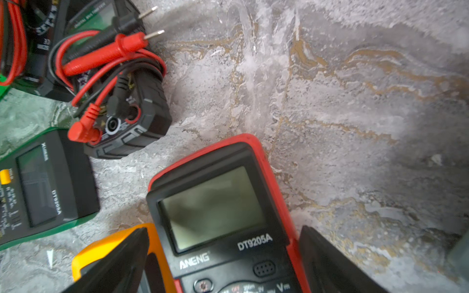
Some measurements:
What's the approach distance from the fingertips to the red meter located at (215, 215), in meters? 0.011 meters
